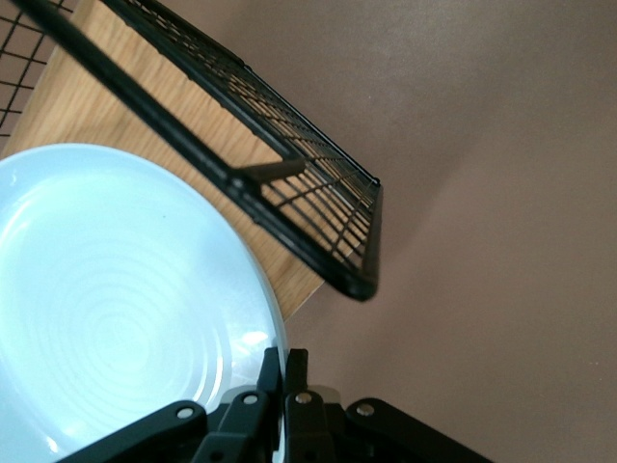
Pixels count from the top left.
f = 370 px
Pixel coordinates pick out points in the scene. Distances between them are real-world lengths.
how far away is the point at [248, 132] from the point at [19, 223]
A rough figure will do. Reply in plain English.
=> Looks like 12 centimetres.
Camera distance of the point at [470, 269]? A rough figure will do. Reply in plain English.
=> Looks like 30 centimetres.
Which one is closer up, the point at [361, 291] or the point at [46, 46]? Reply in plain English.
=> That's the point at [361, 291].
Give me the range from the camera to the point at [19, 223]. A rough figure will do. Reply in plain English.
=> Depth: 17 centimetres.
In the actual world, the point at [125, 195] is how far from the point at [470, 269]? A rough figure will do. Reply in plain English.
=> I'd say 26 centimetres.
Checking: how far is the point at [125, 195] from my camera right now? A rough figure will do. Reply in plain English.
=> 16 centimetres or so.
